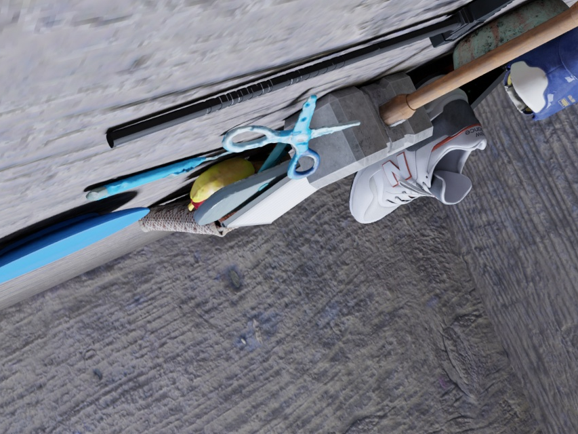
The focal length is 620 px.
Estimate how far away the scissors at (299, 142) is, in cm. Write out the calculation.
Opposite edges: (221, 142), (360, 123)
Real size across the line of sight ≈ 13.5 cm
Apparent size = √((360 - 221)² + (142 - 123)²) = 140 px
Distance from the camera = focal length · real size / apparent size = 620 · 13.5 / 140 = 59.8 cm
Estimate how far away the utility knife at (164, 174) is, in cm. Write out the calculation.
Opposite edges: (86, 196), (227, 152)
Real size across the line of sight ≈ 14.4 cm
Apparent size = √((227 - 86)² + (196 - 152)²) = 148 px
Distance from the camera = focal length · real size / apparent size = 620 · 14.4 / 148 = 60.3 cm
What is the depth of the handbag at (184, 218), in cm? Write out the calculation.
Opposite edges: (139, 223), (232, 229)
Real size across the line of sight ≈ 14.2 cm
Apparent size = √((232 - 139)² + (229 - 223)²) = 93 px
Distance from the camera = focal length · real size / apparent size = 620 · 14.2 / 93 = 94.7 cm
